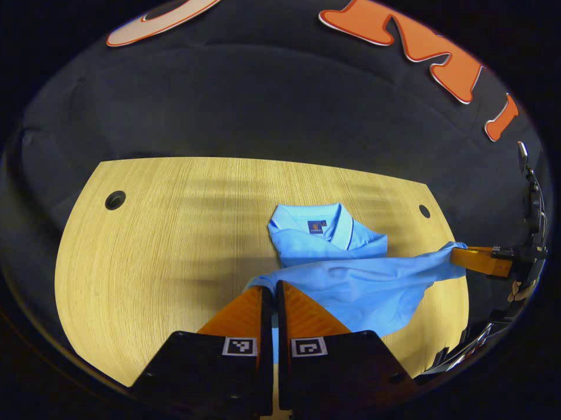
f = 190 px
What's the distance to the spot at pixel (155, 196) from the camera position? ~33.4 cm.
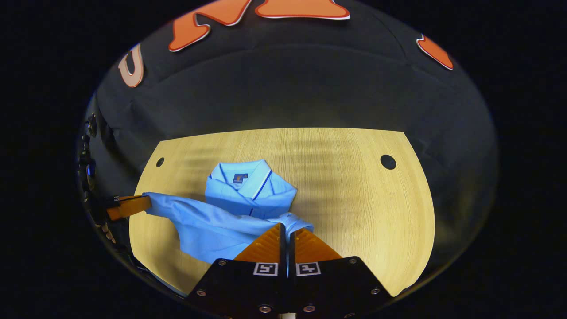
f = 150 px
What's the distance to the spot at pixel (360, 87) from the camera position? ~25.0 cm.
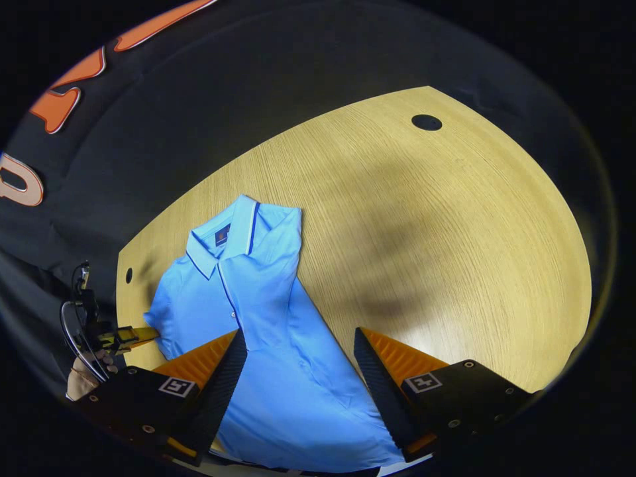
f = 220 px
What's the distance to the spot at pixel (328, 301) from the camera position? ~23.5 cm.
